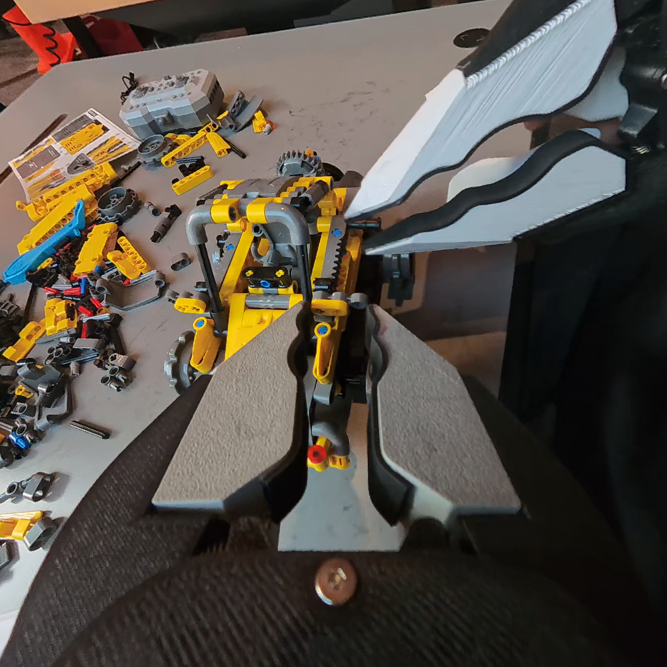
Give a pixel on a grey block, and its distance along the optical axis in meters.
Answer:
(171,100), 0.354 meters

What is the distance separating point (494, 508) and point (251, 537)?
0.043m

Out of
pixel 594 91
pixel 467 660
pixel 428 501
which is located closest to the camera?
pixel 467 660

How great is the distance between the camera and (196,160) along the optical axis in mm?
337

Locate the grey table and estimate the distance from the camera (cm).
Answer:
[351, 76], 36.0 cm

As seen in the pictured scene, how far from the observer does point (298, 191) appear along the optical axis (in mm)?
152

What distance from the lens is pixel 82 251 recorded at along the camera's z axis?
0.311 m

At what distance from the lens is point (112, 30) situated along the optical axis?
1.976 m

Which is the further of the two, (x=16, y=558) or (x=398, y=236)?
(x=16, y=558)

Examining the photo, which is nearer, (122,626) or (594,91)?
(122,626)

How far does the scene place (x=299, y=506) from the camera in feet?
0.562

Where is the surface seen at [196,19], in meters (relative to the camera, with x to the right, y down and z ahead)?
(-0.195, -0.451, 0.509)

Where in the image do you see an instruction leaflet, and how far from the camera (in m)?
[70,147], 0.437 m

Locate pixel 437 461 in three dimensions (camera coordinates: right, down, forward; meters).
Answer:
(0.022, 0.027, 0.071)

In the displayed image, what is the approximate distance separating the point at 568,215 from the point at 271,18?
1.803 feet

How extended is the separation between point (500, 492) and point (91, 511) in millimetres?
76

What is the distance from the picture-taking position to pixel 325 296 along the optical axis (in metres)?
0.144

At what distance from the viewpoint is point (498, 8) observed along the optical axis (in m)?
0.352

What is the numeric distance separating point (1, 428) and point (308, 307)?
0.834 ft

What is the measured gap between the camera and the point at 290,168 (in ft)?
0.636
